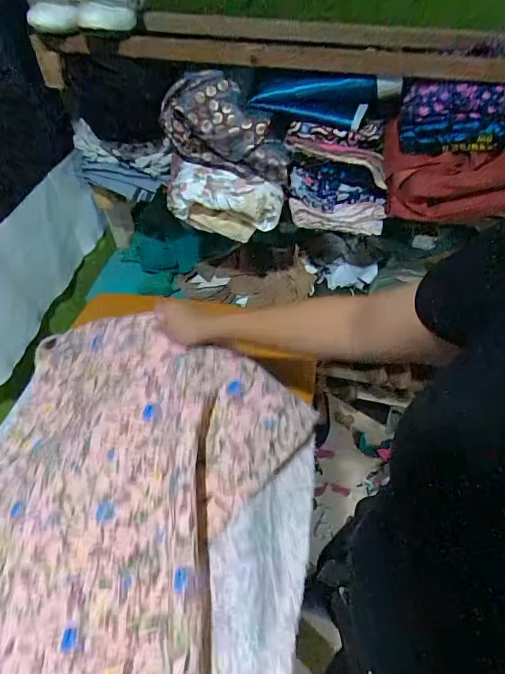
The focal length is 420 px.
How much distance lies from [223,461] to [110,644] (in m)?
0.226

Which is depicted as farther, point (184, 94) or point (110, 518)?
point (184, 94)

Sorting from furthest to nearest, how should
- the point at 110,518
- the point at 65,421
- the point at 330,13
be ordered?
the point at 330,13 > the point at 65,421 > the point at 110,518

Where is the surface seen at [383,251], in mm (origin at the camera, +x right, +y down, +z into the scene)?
(339, -220, 1097)

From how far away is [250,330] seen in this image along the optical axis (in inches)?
20.63

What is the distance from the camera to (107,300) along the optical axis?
0.896 metres

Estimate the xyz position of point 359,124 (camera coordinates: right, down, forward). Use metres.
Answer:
(0.175, -0.348, 0.694)

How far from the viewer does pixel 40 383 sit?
2.271 feet

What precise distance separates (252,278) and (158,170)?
32.3 cm

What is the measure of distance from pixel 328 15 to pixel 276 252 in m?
0.490

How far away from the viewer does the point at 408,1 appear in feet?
2.858

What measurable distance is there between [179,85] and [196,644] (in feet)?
2.510

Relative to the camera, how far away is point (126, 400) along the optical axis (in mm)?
602

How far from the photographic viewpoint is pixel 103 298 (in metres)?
0.889

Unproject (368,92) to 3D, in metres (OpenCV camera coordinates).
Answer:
(0.184, -0.388, 0.674)

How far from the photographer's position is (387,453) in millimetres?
1381

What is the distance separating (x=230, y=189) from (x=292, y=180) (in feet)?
0.375

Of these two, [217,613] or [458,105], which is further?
[458,105]

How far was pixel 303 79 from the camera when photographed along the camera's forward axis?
0.685 metres

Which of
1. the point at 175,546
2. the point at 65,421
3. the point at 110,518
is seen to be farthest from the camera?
the point at 65,421

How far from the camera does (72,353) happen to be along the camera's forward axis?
70.6 cm

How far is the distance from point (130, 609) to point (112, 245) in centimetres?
96.6
